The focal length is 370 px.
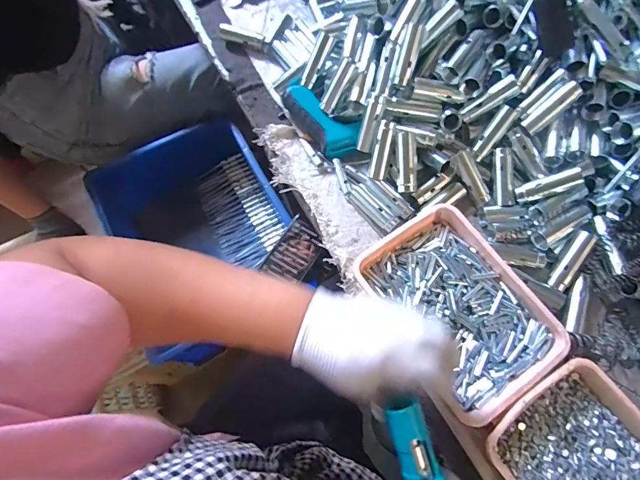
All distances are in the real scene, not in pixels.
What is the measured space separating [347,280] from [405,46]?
0.950 feet

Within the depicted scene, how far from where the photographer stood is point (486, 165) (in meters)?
0.443

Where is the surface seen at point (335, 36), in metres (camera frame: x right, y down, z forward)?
(0.022, -0.264, 0.475)

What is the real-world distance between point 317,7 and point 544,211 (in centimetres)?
44.9

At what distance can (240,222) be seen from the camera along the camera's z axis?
0.814 metres

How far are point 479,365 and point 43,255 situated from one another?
400mm

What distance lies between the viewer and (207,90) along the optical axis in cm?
72.4

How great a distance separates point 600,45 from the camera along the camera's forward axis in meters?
0.372

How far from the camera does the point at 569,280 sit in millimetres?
376

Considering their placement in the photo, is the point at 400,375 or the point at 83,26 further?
the point at 83,26

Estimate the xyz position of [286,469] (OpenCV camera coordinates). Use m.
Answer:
(-0.033, 0.241, 0.391)

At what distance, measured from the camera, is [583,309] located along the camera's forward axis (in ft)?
1.196

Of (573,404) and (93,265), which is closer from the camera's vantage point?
(93,265)

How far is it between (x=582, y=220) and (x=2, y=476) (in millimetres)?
498

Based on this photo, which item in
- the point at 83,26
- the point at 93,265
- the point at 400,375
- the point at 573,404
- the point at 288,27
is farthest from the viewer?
the point at 83,26

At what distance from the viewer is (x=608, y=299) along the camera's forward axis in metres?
0.373

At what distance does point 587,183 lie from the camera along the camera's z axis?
402 millimetres

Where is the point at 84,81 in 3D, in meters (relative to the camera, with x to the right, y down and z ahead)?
(-0.445, -0.304, 0.757)

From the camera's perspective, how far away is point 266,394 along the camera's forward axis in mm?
447

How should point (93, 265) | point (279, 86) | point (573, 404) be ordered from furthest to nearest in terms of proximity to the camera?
1. point (279, 86)
2. point (573, 404)
3. point (93, 265)

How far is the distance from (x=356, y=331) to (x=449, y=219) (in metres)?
0.197

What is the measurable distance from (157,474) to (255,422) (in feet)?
0.715
